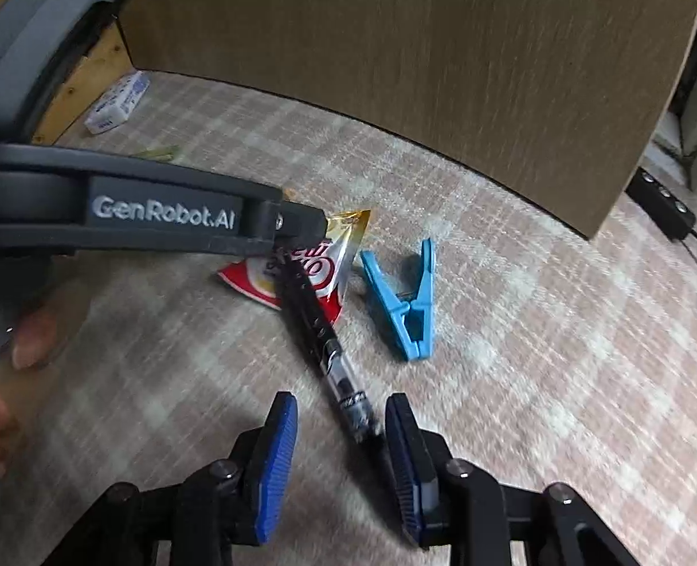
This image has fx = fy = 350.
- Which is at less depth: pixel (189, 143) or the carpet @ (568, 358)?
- The carpet @ (568, 358)
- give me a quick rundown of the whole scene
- A black gripper with blue pads is at a dark pen on a plaid fabric surface, with a red and gold wrapper and a blue clip nearby. A black arm marked GenRobot.AI crosses the left side, and fingertips show at the left edge. A brown panel stands at the back, with a small white and blue pack in the far left corner.
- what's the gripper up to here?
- Picking up or placing a pen
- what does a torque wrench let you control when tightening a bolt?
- The amount of torque applied
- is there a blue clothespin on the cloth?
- Yes, a light blue one
